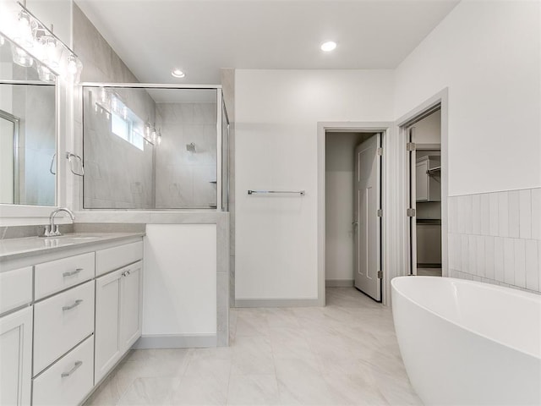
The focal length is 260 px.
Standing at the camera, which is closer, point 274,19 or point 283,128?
point 274,19

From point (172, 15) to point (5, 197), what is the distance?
181 cm

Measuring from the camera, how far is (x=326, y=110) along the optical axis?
120 inches

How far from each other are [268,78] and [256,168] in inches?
41.4

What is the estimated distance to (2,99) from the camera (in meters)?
1.46

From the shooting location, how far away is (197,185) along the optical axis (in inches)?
96.6

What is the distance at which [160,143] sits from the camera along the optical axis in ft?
8.87

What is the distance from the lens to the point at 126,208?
2.23 meters

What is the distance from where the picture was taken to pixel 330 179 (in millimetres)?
3881

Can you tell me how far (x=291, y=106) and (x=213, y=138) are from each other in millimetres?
1074

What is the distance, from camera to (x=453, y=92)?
210 cm

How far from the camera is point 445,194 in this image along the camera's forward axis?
216 centimetres

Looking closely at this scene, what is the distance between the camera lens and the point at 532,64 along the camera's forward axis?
58.6 inches

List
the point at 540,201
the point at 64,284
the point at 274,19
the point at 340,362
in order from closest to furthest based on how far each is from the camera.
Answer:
the point at 64,284
the point at 540,201
the point at 340,362
the point at 274,19

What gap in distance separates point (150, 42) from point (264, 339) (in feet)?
9.57

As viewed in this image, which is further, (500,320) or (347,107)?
(347,107)

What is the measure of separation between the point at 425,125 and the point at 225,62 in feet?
10.4

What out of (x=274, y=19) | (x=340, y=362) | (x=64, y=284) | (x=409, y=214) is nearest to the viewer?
(x=64, y=284)

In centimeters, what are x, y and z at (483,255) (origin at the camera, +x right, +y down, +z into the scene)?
(146, 36, 181)

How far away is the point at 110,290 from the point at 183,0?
2145 mm

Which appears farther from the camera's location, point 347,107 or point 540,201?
point 347,107

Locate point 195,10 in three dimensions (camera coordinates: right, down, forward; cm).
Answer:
(-61, -156, 213)

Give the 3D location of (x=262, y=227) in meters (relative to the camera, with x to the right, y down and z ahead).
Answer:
(-0.09, 0.28, 2.99)
